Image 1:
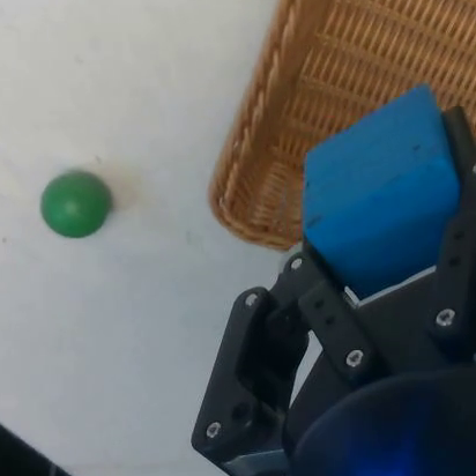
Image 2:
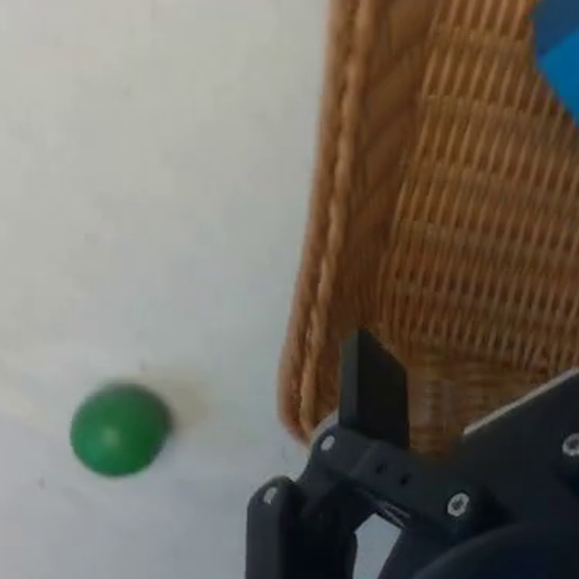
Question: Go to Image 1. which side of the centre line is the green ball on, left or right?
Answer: Left.

